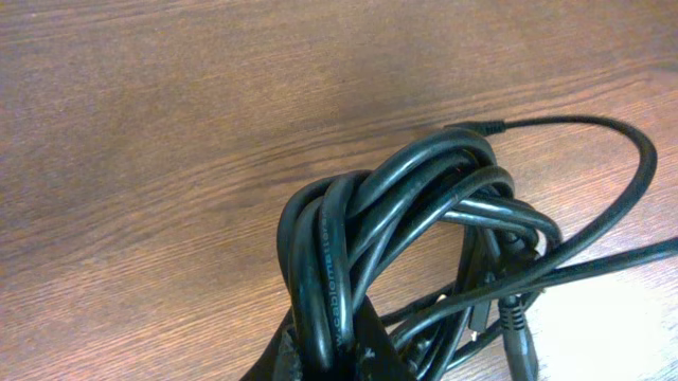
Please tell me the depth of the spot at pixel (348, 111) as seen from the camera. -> 0.279 m.
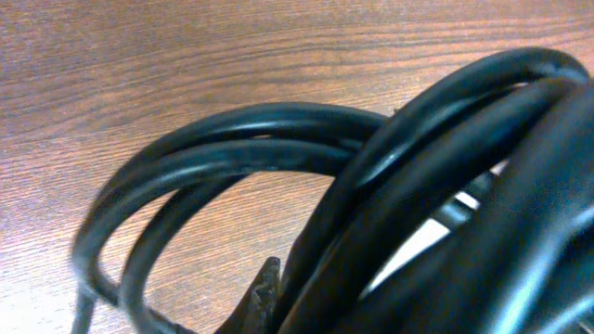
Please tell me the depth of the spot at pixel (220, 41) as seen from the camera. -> 0.204 m.
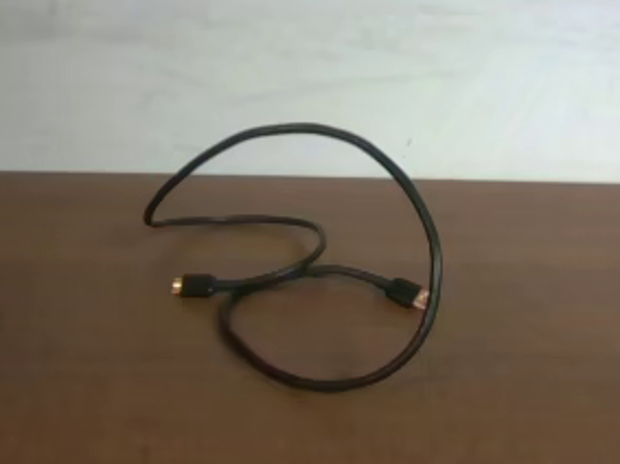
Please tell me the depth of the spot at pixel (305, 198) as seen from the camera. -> 0.589 m.
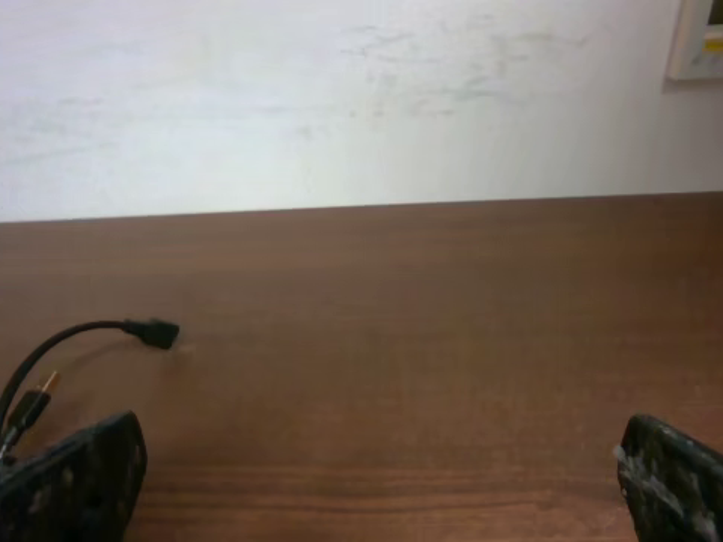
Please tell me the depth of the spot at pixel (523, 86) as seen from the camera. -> 0.544 m.
